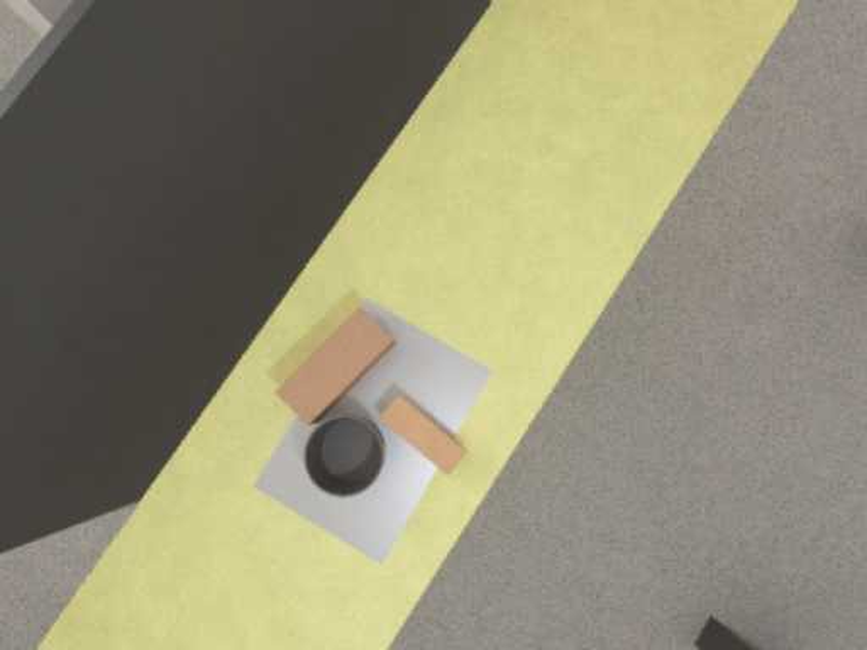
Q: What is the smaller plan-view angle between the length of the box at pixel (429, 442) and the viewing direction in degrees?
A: 50
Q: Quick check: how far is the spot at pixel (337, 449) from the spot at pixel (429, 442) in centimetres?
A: 17
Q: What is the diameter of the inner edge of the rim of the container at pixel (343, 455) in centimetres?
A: 12
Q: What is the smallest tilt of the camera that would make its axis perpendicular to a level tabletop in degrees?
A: 7
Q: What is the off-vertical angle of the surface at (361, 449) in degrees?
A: 90
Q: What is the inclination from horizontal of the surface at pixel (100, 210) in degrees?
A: 90
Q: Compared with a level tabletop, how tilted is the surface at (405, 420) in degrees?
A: 0
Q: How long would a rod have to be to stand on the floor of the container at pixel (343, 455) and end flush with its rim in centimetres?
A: 9
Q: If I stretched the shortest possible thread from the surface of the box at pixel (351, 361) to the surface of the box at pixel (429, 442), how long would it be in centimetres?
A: 7
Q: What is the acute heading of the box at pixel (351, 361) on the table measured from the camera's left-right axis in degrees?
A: 46
